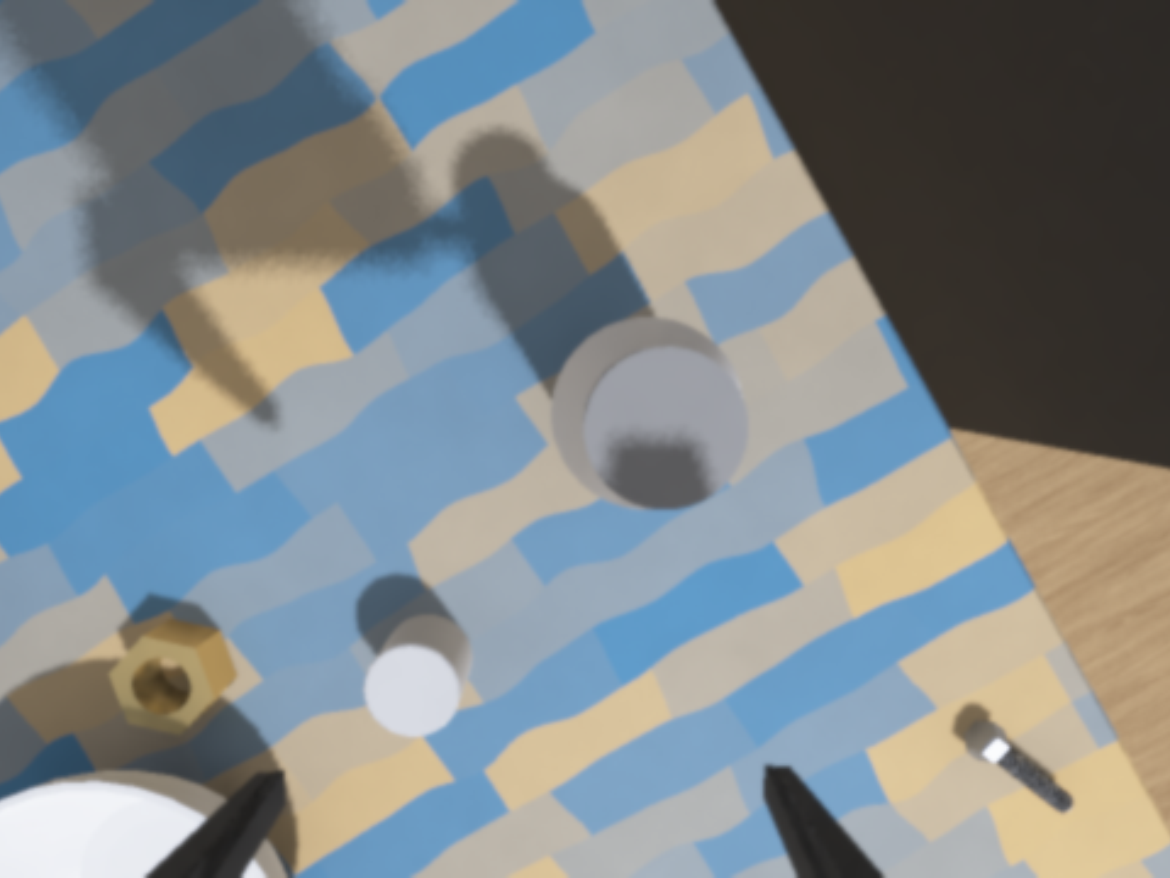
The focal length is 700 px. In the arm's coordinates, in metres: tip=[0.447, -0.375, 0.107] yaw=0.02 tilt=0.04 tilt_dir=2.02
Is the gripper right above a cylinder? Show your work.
Cylinder: at (418, 676)
Where the gripper would land: (548, 596)
Error right in the image: about -0.041 m
Error up in the image: about -0.017 m
Image right, in the arm's axes = (cos(yaw), sin(yaw)) = (cos(0.02), sin(0.02)) = (1.000, 0.020)
Image up, in the arm's axes = (-sin(yaw), cos(yaw)) = (-0.020, 1.000)
Move = error right * image right + error up * image up = -0.041 * (1.000, 0.020) + (-0.017) * (-0.020, 1.000) = (-0.041, -0.018) m
Goal = tip + move = (0.447, -0.375) + (-0.041, -0.018) = (0.406, -0.393) m
Distance to move = sqrt((-0.041)^2 + (-0.018)^2) = 0.045 m
Lined up (within 0.02 m)? 0.045 >= 0.02, so no
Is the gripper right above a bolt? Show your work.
Bolt: at (1015, 764)
Where the gripper would land: (548, 596)
Error right in the image: about 0.163 m
Error up in the image: about -0.059 m
Image right, in the arm's axes = (cos(yaw), sin(yaw)) = (cos(0.02), sin(0.02)) = (1.000, 0.020)
Image up, in the arm's axes = (-sin(yaw), cos(yaw)) = (-0.020, 1.000)
Move = error right * image right + error up * image up = 0.163 * (1.000, 0.020) + (-0.059) * (-0.020, 1.000) = (0.164, -0.056) m
Goal = tip + move = (0.447, -0.375) + (0.164, -0.056) = (0.611, -0.431) m
Distance to move = sqrt(0.164^2 + (-0.056)^2) = 0.173 m
Lined up (within 0.02 m)? 0.173 >= 0.02, so no
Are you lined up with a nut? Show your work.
Nut: at (154, 686)
Where the gripper would land: (548, 596)
Error right in the image: about -0.142 m
Error up in the image: about -0.030 m
Image right, in the arm's axes = (cos(yaw), sin(yaw)) = (cos(0.02), sin(0.02)) = (1.000, 0.020)
Image up, in the arm's axes = (-sin(yaw), cos(yaw)) = (-0.020, 1.000)
Move = error right * image right + error up * image up = -0.142 * (1.000, 0.020) + (-0.030) * (-0.020, 1.000) = (-0.141, -0.033) m
Goal = tip + move = (0.447, -0.375) + (-0.141, -0.033) = (0.306, -0.408) m
Distance to move = sqrt((-0.141)^2 + (-0.033)^2) = 0.145 m
Lined up (within 0.02 m)? 0.145 >= 0.02, so no
